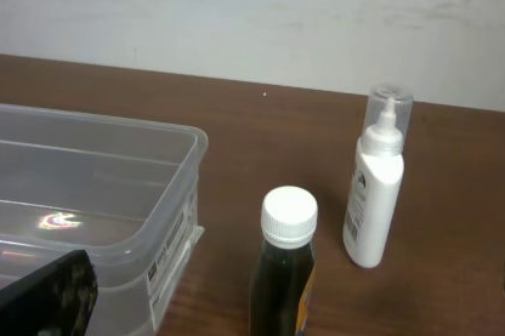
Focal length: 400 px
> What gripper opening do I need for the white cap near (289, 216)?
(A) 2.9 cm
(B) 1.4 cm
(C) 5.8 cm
A
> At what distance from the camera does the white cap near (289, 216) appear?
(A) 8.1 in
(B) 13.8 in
A
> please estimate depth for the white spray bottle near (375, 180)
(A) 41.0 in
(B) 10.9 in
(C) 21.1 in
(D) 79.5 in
B
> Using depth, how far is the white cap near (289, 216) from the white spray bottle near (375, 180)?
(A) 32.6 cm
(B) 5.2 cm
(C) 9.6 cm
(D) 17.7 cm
C
